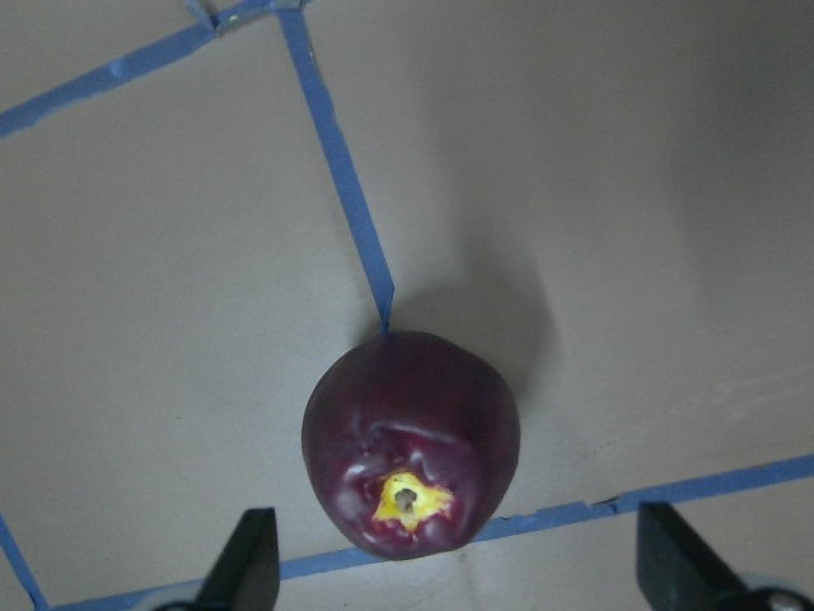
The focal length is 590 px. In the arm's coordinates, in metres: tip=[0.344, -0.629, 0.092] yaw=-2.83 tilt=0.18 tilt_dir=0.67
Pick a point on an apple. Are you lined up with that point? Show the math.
Apple: pixel (411, 423)
Where the gripper would land: (462, 469)
Error right in the image ≈ -0.017 m
Error up in the image ≈ 0.014 m
Image right, in the arm's axes = (cos(yaw), sin(yaw)) = (cos(-2.83), sin(-2.83)) = (-0.952, -0.307)
Image up, in the arm's axes = (-sin(yaw), cos(yaw)) = (0.307, -0.952)
Move = error right × image right + error up × image up = -0.017 × (-0.952, -0.307) + 0.014 × (0.307, -0.952) = (0.020, -0.008) m
Goal = tip + move = (0.344, -0.629) + (0.020, -0.008) = (0.364, -0.637) m
Distance to move = √(0.020² + (-0.008)²) = 0.022 m
Lined up (within 0.02 m)? 0.022 ≥ 0.02, so no
